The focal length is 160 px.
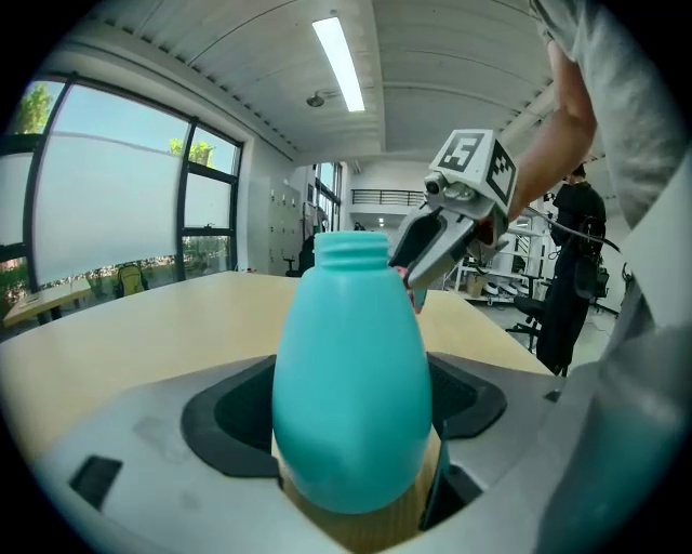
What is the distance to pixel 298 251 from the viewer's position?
3043mm

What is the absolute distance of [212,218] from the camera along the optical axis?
6.221 feet

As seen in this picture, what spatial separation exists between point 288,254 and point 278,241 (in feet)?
1.109

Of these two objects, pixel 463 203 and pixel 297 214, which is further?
pixel 297 214

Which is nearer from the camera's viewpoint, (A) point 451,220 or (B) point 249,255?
(A) point 451,220

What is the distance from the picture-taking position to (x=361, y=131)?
2310 millimetres

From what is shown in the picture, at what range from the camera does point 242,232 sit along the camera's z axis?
222.8cm

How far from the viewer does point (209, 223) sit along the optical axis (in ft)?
6.098

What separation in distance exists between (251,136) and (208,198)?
1.209 meters

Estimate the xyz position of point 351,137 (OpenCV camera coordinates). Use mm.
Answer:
(25, -2594, 2524)

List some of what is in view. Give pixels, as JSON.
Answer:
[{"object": "spray bottle", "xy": [353, 367]}]

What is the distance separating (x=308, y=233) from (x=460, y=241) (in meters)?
3.910

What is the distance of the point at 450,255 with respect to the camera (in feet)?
0.519

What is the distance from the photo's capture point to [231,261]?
2335 mm

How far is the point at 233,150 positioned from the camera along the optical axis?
1.952 meters

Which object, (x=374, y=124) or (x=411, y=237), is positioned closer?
(x=411, y=237)

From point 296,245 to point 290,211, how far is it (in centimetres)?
62.9

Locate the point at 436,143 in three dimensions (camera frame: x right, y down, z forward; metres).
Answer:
(1.578, -2.464, 2.322)
